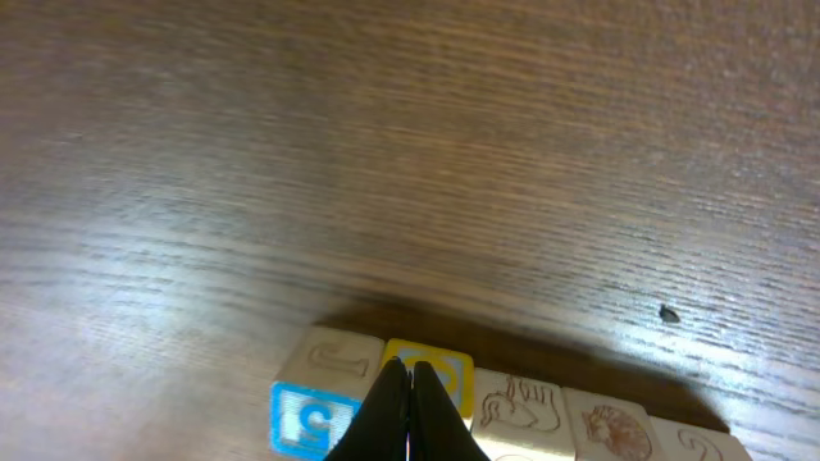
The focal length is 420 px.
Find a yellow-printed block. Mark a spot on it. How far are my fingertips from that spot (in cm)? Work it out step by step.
Where the fingertips would meet: pixel (405, 381), depth ≈ 9.5 cm
Yellow-printed block: pixel (451, 363), depth ≈ 13.6 cm
Ahead = object depth − fingertip depth = 13.6 − 9.5 = 4.1 cm
Right of the fingertips ≈ 1.5 cm
Down from the fingertips ≈ 0.9 cm
Total distance = √(ahead² + right² + down²) = √(4.1² + 1.5² + 0.9²) = 4.5 cm
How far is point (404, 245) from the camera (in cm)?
13.4
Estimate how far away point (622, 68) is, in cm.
10.7
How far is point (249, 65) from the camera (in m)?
0.12
